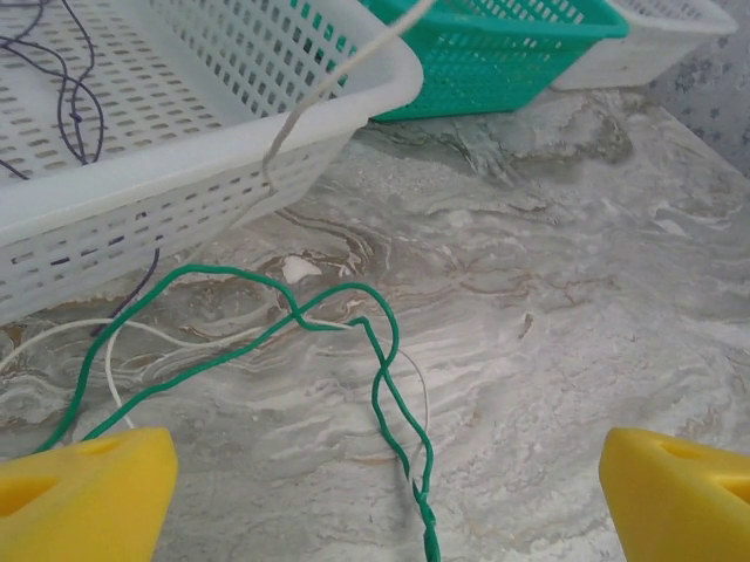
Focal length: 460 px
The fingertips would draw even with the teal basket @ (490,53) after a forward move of 301 mm.
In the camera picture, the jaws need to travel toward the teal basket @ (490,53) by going up.
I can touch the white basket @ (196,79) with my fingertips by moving 132 mm left, 62 mm up and 274 mm forward.
